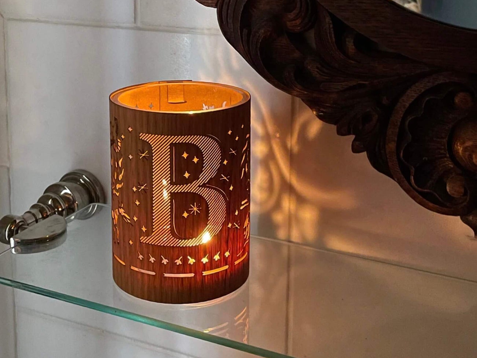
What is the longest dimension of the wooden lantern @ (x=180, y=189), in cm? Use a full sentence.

A ruler laid along the wooden lantern @ (x=180, y=189) would read about 11.2 centimeters.

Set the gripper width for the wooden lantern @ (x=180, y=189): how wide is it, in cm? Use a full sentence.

To fit around the wooden lantern @ (x=180, y=189), the fingers should spread 6.9 centimeters.

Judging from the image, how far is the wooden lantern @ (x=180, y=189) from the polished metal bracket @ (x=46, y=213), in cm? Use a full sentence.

The direct distance between the wooden lantern @ (x=180, y=189) and the polished metal bracket @ (x=46, y=213) works out to 14.5 centimeters.

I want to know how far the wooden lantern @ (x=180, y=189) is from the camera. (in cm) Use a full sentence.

The range from the camera to the wooden lantern @ (x=180, y=189) is 52.9 centimeters.

